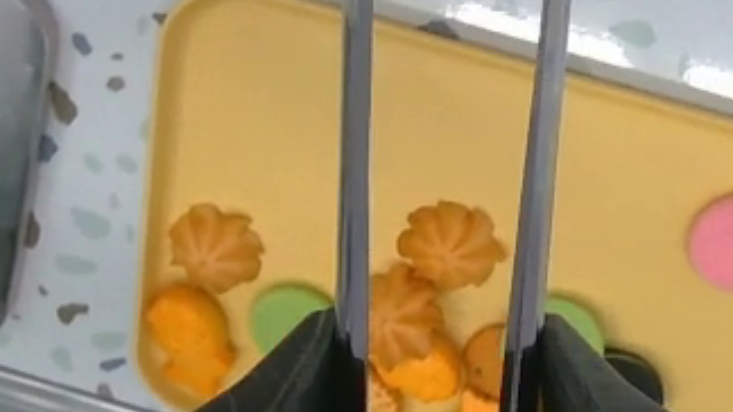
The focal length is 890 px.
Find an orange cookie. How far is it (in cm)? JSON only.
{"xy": [218, 247], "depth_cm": 39.3}
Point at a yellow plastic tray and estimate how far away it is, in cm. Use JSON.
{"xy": [249, 71], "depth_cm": 36.2}
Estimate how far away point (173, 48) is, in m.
0.358
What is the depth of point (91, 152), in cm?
39.3
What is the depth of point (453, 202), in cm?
37.6
